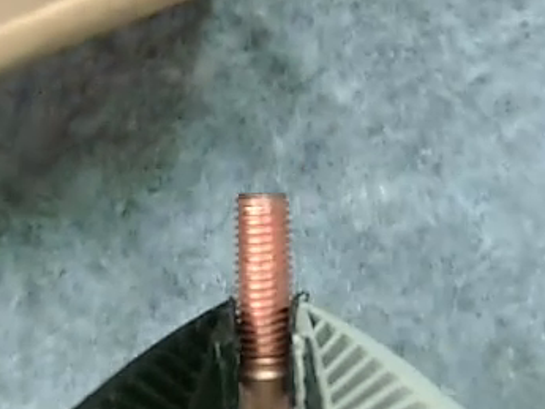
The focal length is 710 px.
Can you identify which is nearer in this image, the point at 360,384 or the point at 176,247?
the point at 360,384

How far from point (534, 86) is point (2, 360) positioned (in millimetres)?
136

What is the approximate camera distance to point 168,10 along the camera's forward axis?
14.7 centimetres

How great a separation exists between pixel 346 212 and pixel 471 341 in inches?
1.71

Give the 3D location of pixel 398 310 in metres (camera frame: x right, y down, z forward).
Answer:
(0.029, 0.024, 0.164)

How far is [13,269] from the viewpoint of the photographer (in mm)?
165

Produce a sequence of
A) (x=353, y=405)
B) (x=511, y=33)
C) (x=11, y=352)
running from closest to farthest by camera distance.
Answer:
(x=353, y=405) → (x=511, y=33) → (x=11, y=352)

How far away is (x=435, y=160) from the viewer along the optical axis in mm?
153

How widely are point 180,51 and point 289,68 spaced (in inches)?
0.90

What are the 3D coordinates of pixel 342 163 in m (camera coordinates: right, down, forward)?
(0.015, -0.009, 0.154)

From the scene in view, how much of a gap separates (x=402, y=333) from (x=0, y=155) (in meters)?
0.099

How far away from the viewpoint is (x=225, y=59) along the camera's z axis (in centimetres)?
14.9

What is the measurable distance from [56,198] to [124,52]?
0.036 meters

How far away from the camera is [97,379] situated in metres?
0.173

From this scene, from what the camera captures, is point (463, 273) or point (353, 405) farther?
point (463, 273)

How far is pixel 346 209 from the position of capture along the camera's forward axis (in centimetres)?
15.7

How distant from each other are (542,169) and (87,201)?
3.92 inches

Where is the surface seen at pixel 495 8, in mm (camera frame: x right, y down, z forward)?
(45, -39, 143)

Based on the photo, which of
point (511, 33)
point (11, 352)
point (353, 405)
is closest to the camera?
point (353, 405)

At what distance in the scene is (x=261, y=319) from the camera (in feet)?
0.384

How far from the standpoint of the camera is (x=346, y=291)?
16.3cm

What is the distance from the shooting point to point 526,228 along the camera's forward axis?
15.6 centimetres
